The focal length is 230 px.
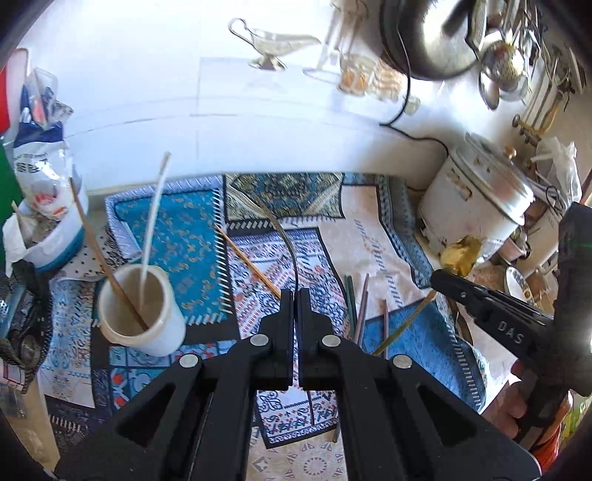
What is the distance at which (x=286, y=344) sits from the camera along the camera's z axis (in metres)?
0.080

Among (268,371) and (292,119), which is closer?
(268,371)

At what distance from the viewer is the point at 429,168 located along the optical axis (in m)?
0.506

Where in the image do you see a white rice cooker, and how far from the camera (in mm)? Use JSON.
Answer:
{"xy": [477, 207], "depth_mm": 344}

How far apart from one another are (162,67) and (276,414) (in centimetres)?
48.3

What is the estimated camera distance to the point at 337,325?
0.315m

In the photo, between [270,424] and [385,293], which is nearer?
[270,424]

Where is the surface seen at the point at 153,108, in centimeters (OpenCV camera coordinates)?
(-21.7, -19.7, 25.2)

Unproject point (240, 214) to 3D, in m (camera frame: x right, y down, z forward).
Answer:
(-0.104, -0.044, 0.411)

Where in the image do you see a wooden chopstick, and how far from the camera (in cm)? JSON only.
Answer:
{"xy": [248, 261], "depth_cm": 34.7}

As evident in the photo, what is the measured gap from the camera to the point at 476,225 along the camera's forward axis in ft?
1.184

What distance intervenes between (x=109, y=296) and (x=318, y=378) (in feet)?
0.778

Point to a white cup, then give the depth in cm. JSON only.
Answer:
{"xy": [146, 315], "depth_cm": 21.1}

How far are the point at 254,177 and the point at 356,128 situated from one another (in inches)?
8.27

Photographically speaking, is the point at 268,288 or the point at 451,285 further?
the point at 268,288

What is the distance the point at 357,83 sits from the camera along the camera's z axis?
307 mm

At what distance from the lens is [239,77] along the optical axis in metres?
0.263

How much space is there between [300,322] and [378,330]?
0.284 m

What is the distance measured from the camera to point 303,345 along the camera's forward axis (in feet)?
0.260

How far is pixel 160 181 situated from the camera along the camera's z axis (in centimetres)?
18.1
